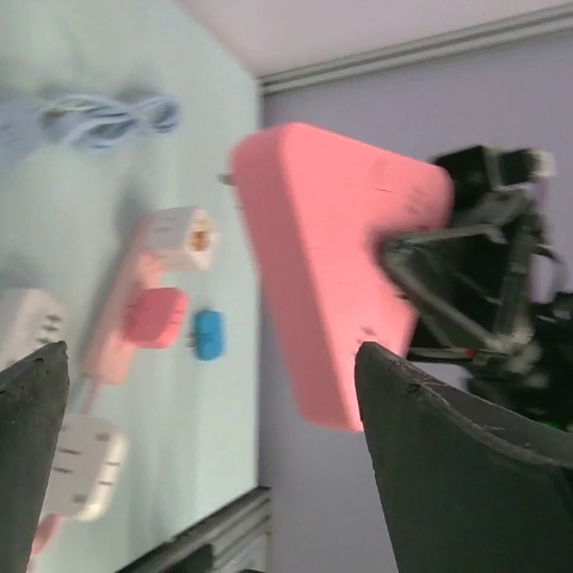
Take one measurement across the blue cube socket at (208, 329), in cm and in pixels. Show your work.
True span: about 6.8 cm
Endpoints: (208, 310), (208, 359)
Span in the image = 359 - 310 = 49 px
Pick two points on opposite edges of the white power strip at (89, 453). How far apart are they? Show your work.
True span: about 6.4 cm
Endpoints: (75, 520), (98, 417)
Span in the image = sqrt((98 - 75)^2 + (520 - 417)^2) = 106 px
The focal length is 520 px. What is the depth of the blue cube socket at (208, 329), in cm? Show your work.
Depth = focal length * true span / span in the image = 520 * 6.8 / 49 = 72.2 cm
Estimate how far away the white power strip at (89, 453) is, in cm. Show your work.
Depth = focal length * true span / span in the image = 520 * 6.4 / 106 = 31.4 cm
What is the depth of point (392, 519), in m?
0.118
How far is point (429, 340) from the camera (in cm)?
27.6
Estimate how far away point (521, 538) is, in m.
0.067
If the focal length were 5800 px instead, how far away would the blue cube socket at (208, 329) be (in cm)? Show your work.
Depth = focal length * true span / span in the image = 5800 * 6.8 / 49 = 804.9 cm
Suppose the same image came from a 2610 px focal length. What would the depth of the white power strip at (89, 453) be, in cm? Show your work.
Depth = focal length * true span / span in the image = 2610 * 6.4 / 106 = 157.6 cm
